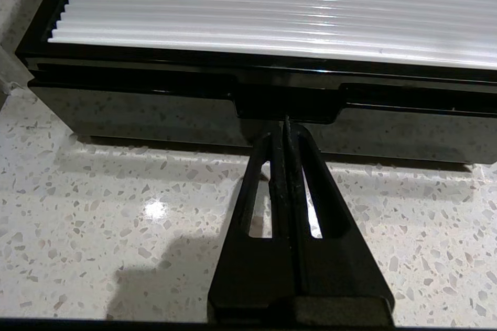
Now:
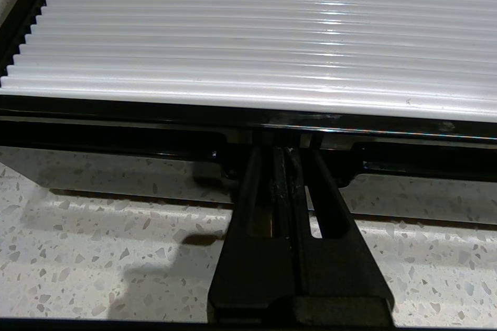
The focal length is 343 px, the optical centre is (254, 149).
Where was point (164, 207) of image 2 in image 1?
[178, 152]
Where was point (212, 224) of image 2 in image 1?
[219, 165]
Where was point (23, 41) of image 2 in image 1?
[67, 2]
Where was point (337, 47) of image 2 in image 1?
[325, 10]
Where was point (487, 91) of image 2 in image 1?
[441, 45]
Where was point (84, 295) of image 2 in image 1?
[112, 220]
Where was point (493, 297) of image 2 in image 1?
[449, 220]
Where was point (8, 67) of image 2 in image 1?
[57, 22]
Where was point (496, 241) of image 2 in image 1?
[454, 179]
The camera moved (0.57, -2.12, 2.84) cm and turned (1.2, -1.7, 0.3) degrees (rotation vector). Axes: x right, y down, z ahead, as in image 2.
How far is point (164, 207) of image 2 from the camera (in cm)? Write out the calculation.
Same point in image 1: (178, 152)
Lens distortion: small
Without the rotation = (178, 152) rotated by (-1.2, 1.7, -0.3) degrees = (189, 160)
Disparity in y = 160 − 207 = -47 px
Pixels from centre = 160 − 149 = 11 px
Depth = (focal length × move down − pixels from centre × move ahead) ÷ disparity = (343 × (-2.12) − 11 × 2.84) ÷ (-47) = (-727.16 − 31.24) ÷ (-47) = -758.4 ÷ (-47) = 16.1 cm
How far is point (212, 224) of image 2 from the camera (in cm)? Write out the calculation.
Same point in image 1: (219, 165)
Lens distortion: small
Without the rotation = (219, 165) rotated by (-1.2, 1.7, -0.3) degrees = (229, 172)
Disparity in y = 172 − 224 = -52 px
Pixels from centre = 172 − 149 = 23 px
Depth = (focal length × move down − pixels from centre × move ahead) ÷ disparity = (343 × (-2.12) − 23 × 2.84) ÷ (-52) = (-727.16 − 65.32) ÷ (-52) = -792.48 ÷ (-52) = 15.2 cm
